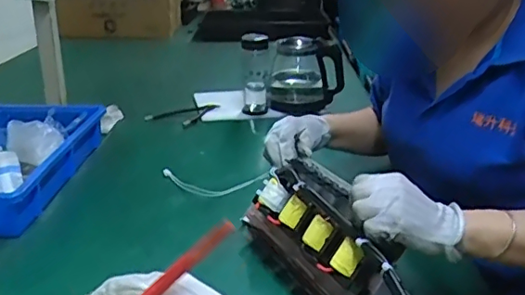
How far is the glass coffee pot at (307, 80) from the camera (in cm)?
129.8
